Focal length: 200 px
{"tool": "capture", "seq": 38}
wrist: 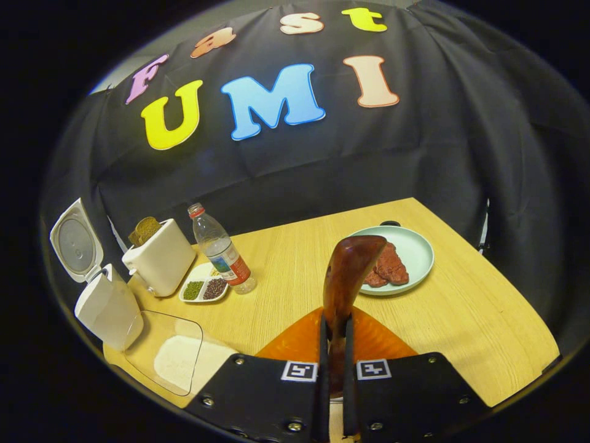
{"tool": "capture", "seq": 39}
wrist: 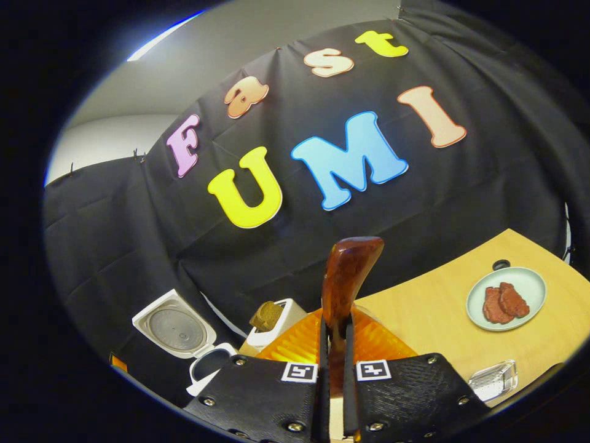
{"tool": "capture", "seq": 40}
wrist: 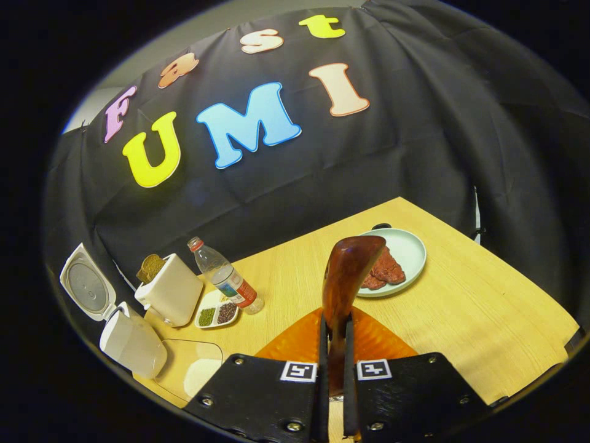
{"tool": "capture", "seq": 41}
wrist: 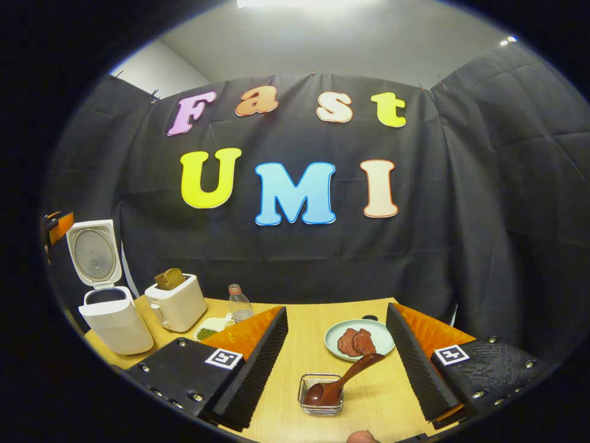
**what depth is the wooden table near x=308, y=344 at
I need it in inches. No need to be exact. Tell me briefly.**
18 inches from the camera.

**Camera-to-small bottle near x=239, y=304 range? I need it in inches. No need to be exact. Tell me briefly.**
17 inches or so.

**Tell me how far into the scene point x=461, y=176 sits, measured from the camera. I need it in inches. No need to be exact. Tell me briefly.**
Approximately 24 inches.

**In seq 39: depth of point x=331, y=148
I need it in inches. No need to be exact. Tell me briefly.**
It's 25 inches away.

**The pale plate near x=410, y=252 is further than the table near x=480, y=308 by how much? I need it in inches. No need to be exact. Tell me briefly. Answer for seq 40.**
Looks like 7 inches.

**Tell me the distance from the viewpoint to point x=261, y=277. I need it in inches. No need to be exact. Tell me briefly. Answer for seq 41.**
Close to 33 inches.

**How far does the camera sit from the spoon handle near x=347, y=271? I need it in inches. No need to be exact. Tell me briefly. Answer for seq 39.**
4 inches, roughly.

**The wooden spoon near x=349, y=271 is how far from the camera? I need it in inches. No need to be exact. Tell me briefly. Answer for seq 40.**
It's roughly 4 inches from the lens.

